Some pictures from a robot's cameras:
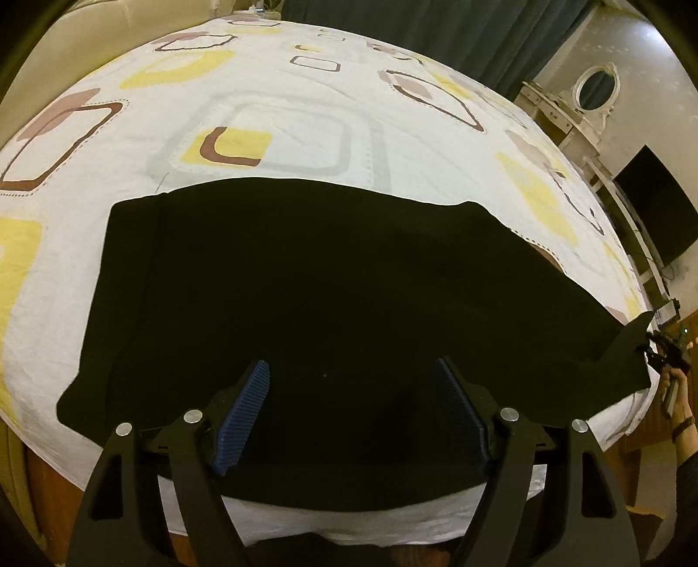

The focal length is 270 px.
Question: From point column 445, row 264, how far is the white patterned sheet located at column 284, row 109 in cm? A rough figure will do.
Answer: 28 centimetres

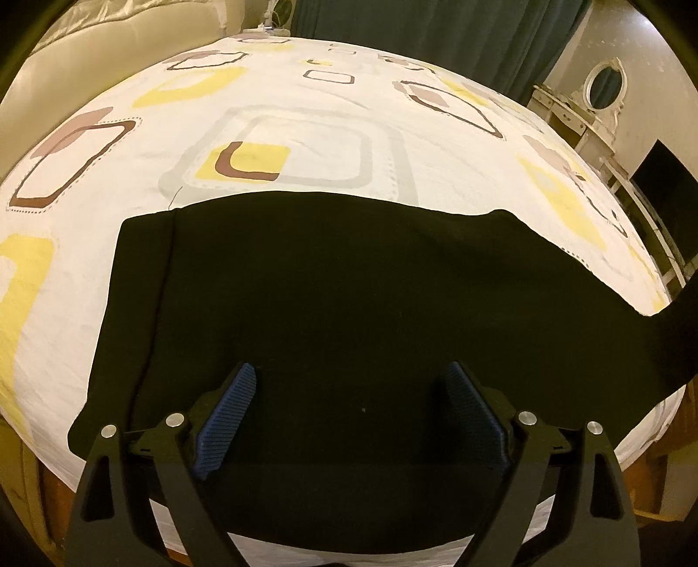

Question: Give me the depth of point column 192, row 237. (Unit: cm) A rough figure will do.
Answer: 14 centimetres

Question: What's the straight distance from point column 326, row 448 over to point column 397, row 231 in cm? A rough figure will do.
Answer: 13 centimetres

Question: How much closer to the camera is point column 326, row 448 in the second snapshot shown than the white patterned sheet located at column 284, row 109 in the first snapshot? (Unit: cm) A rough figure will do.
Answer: 18 centimetres

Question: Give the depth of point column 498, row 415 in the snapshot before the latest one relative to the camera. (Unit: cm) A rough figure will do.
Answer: 7 centimetres

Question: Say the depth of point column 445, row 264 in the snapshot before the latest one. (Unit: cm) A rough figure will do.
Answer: 19 centimetres

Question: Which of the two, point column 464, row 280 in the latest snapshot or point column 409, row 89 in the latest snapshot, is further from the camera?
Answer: Point column 409, row 89 in the latest snapshot

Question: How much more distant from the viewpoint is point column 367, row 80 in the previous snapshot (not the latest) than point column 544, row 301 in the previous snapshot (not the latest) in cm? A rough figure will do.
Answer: 22 centimetres

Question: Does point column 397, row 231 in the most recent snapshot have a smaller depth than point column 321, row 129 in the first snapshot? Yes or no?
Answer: Yes

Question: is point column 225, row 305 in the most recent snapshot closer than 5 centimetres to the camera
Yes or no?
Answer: No

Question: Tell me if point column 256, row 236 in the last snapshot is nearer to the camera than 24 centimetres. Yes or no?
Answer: Yes

